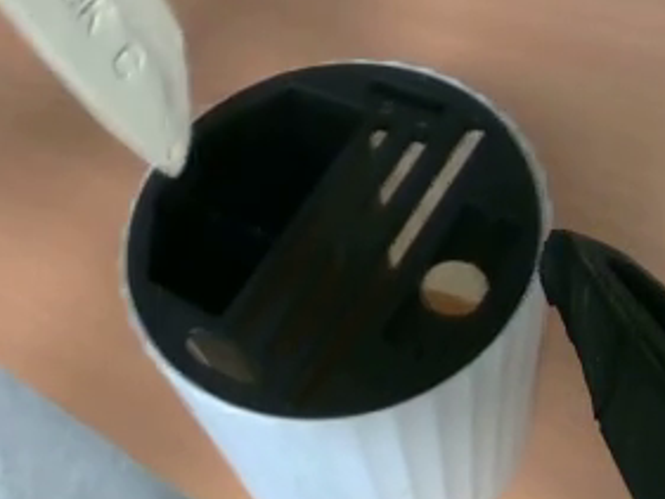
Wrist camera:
Q1. Tell me how far into the scene the utensil holder at 394,436 sits, measured from the camera.
A1. Approx. 0.276 meters

Q2. Checking: how far is the point at 249,303 from my camera right now?
A2. Approx. 0.279 meters

Q3. Find out if the point at 609,86 is farther than 1 meter from the camera
Answer yes or no.
A3. No

Q4. What's the camera's distance to the point at 15,332?
A4. Approx. 0.534 meters

Q5. Depth of the point at 462,306 from the viewer?
A5. Approx. 0.272 meters

Q6. What is the depth value of the point at 375,145?
A6. Approx. 0.307 meters

Q7. What's the distance from my viewpoint to the point at 240,396?
A7. Approx. 0.265 meters

